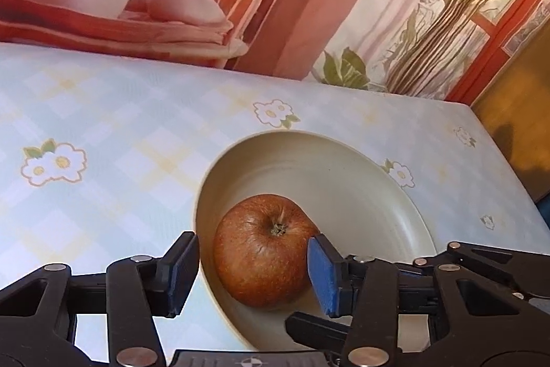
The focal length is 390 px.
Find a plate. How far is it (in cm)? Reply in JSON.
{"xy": [363, 211], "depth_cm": 31.4}
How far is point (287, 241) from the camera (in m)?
0.200
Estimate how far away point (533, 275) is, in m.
0.169
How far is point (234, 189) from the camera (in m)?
0.274
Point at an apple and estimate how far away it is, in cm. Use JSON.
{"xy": [261, 237], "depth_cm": 20.2}
